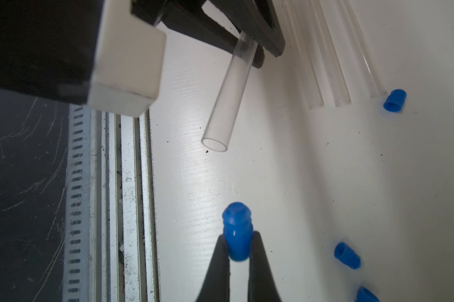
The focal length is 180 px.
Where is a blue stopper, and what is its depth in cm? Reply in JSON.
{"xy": [235, 227], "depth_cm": 8.6}
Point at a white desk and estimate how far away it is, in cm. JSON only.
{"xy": [335, 165], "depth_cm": 20.3}
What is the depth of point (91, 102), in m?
0.06
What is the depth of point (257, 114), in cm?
23.0
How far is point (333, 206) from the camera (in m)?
0.20
